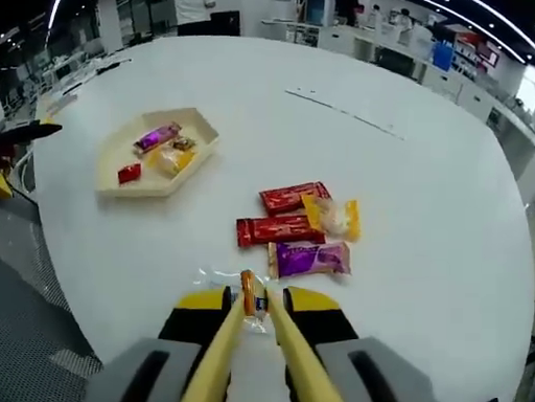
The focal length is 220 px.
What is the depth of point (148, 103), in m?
0.468
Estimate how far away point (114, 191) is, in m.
0.243
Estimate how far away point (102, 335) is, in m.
0.148
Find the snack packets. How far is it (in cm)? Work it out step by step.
Pixel: (296, 227)
Edge pixels: (237, 234), (310, 228)
Size in the image = sqrt((310 - 237)^2 + (234 - 228)^2) = 73 px
Physical size: about 7.8 cm
Depth = focal length * physical size / size in the image = 220 * 7.8 / 73 = 23.5 cm
